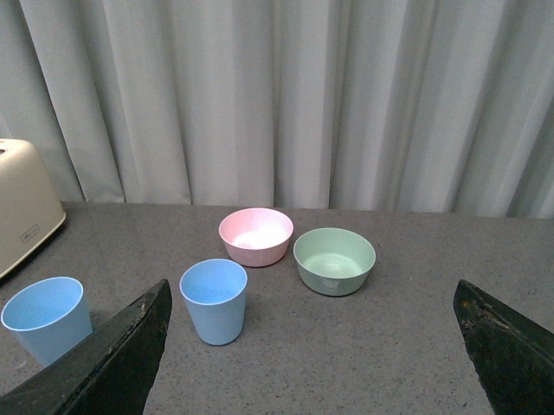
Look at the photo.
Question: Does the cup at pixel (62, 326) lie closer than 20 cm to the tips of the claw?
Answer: nope

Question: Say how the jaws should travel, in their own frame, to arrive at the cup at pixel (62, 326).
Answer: left: 22.9 cm, down: 20.7 cm and forward: 16.7 cm

